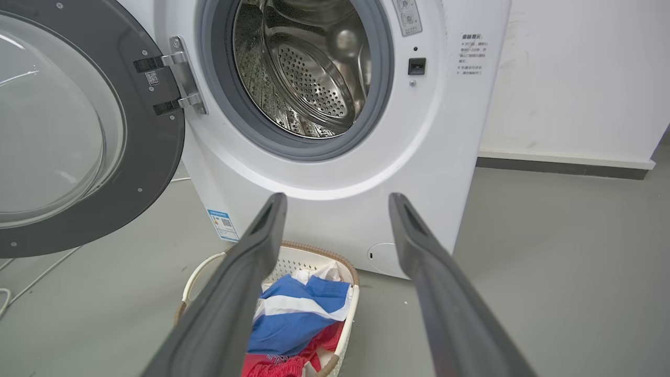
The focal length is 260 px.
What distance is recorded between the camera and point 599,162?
2.716ft

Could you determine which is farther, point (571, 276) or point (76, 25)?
point (571, 276)

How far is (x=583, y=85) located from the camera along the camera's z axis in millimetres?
739

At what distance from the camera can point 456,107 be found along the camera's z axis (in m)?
0.347

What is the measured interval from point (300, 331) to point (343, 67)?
673 mm

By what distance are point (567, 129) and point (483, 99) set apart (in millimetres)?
758

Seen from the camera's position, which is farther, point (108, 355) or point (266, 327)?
point (108, 355)

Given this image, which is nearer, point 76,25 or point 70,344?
point 76,25

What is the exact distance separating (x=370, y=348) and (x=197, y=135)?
563 millimetres

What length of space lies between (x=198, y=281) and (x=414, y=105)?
0.501 metres

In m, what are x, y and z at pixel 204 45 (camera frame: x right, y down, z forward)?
(-0.220, -0.243, 0.442)

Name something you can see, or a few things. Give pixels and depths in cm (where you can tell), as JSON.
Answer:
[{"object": "thin cable", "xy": [50, 268]}, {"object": "white wall", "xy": [570, 78], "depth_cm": 74.3}, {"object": "door", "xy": [151, 131], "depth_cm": 46.0}]

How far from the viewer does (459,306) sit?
0.064 meters

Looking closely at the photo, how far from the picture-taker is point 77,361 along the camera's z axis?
0.529 meters

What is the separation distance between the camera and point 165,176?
1.675ft

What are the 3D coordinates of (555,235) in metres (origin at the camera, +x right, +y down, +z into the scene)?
(0.607, 0.134, 0.681)

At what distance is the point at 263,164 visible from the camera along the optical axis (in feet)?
1.803

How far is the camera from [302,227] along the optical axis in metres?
0.597
